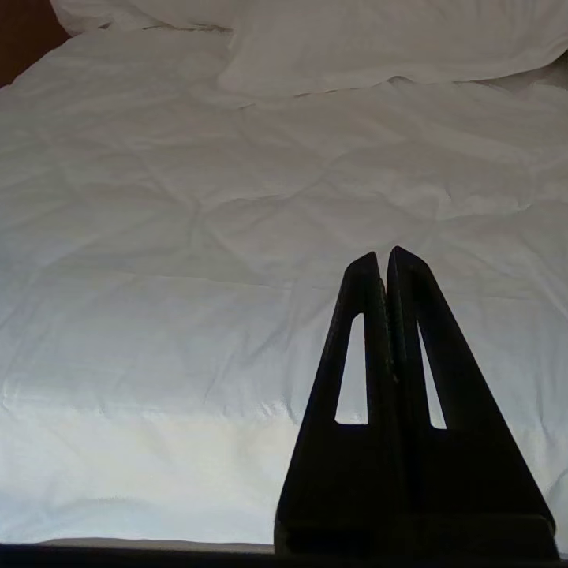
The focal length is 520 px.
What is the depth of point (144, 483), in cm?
55.2
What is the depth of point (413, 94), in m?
0.90
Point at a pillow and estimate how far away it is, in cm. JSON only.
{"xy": [315, 46], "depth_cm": 90.3}
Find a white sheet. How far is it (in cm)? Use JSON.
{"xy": [90, 261], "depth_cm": 60.1}
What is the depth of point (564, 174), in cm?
71.2
